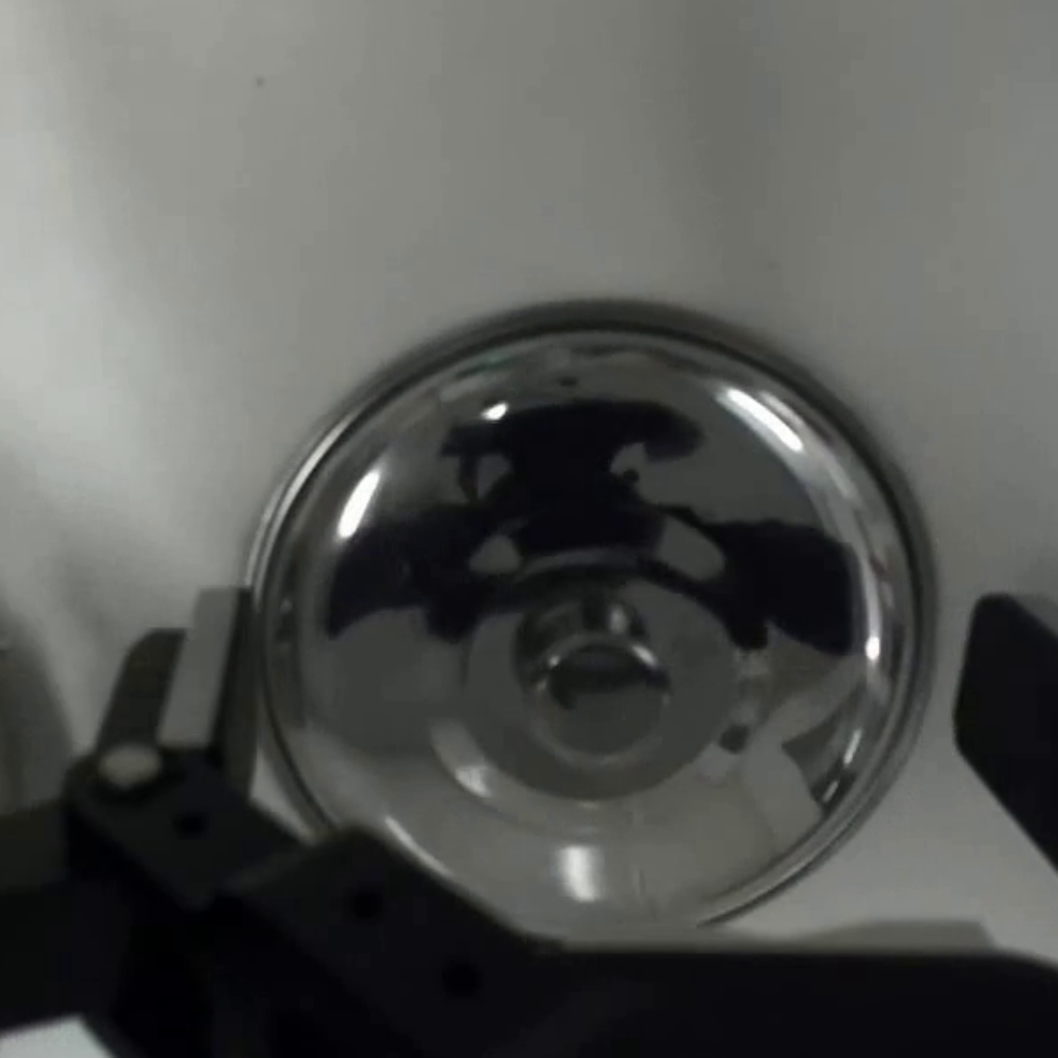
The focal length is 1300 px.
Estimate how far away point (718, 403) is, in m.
0.17
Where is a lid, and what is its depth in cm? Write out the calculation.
Position in the image: (589, 633)
Edges: (300, 466), (897, 762)
Apparent size = sqrt((897 - 300)^2 + (762 - 466)^2) = 666 px
True size ≈ 9.2 cm
Depth = focal length * true size / apparent size = 1300 * 9.2 / 666 = 18.0 cm
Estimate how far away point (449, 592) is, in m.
0.18
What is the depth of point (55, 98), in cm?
16.8
